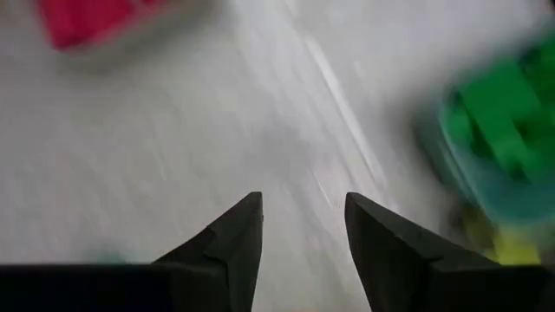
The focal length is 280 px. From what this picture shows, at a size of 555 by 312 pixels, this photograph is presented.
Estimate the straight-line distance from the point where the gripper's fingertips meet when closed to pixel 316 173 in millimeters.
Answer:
210

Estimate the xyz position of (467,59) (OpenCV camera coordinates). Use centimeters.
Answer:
(20.2, -10.4, 30.0)

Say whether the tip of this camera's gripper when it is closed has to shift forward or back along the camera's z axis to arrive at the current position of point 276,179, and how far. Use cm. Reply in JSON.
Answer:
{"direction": "forward", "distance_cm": 20.9}

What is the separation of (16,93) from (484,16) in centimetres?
51.6

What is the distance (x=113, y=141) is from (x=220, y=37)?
6.58 inches

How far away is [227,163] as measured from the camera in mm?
319

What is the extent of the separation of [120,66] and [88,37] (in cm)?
3.9

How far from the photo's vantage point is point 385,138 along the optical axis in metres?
0.31

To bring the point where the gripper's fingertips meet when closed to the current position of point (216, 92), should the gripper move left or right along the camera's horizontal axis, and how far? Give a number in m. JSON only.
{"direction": "left", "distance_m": 0.077}

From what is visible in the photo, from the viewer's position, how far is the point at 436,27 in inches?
11.75

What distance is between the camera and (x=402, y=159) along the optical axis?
1.023ft

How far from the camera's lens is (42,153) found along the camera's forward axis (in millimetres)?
323

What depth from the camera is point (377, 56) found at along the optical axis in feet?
0.99

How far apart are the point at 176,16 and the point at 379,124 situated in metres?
0.25

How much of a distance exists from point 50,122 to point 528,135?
494 millimetres

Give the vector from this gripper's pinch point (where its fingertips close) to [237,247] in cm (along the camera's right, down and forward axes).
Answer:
(-2.0, 0.3, -4.2)

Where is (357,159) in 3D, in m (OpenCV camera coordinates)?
(0.088, 0.002, 0.313)

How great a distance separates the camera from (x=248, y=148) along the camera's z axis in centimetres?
31.6

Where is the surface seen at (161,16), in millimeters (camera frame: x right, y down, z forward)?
(-125, -152, 306)

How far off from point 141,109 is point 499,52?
39.0 centimetres

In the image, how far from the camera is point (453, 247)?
6.4 centimetres

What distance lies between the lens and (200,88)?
1.022 ft
